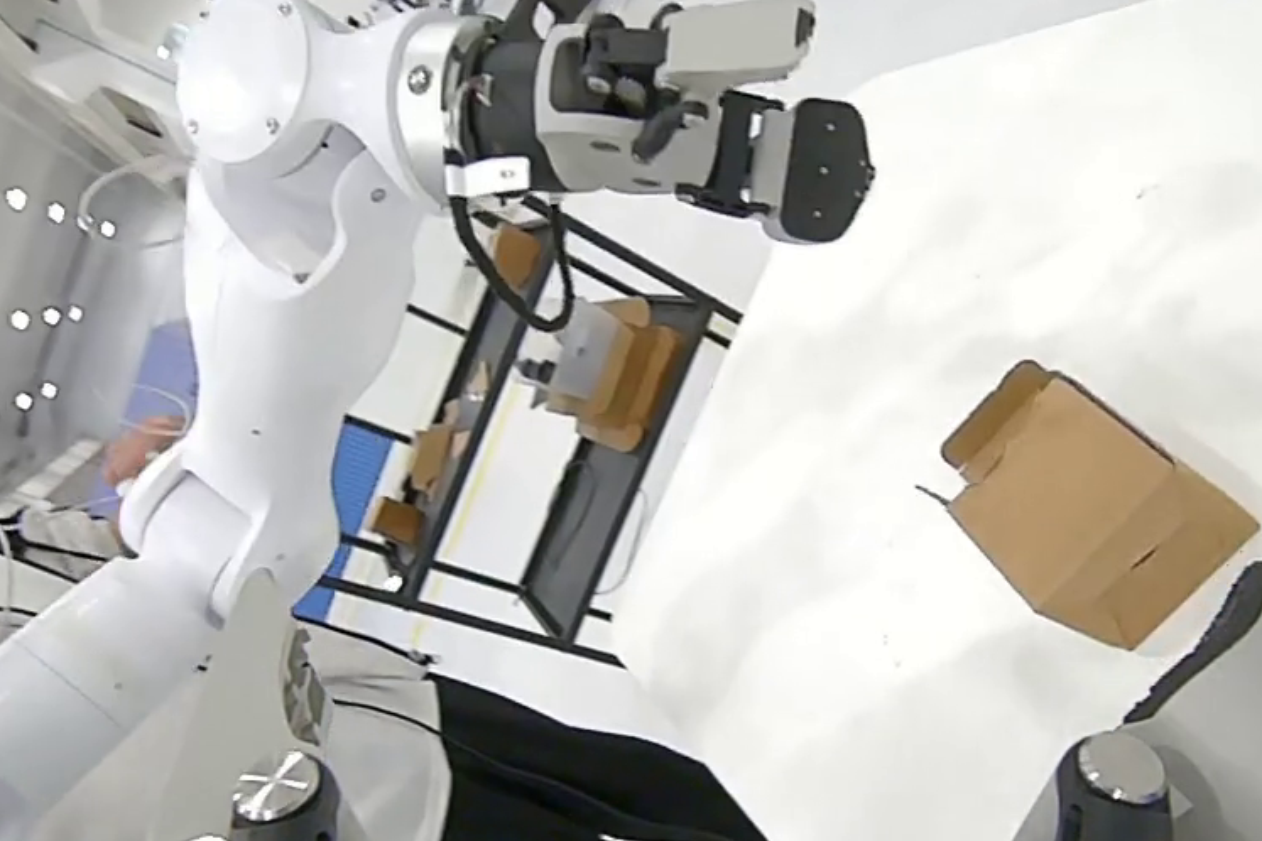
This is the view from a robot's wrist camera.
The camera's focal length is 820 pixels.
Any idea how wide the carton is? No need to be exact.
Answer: ~9 cm
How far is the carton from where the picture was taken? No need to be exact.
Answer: ~34 cm
